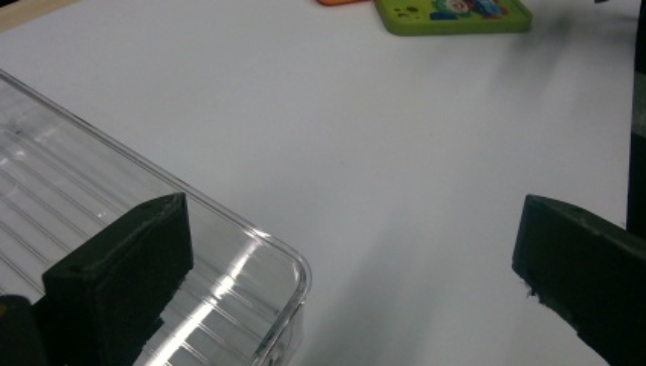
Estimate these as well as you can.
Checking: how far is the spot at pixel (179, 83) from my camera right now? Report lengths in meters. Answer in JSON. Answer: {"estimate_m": 0.265}
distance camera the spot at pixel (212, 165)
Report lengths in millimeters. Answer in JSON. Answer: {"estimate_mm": 218}
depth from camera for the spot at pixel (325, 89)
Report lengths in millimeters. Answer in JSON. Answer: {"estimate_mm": 268}
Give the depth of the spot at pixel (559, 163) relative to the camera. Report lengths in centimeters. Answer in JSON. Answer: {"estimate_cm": 23.6}
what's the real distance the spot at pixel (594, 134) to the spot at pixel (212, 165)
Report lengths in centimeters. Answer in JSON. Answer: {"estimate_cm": 28.8}
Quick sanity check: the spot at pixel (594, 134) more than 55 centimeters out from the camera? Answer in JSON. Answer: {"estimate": false}
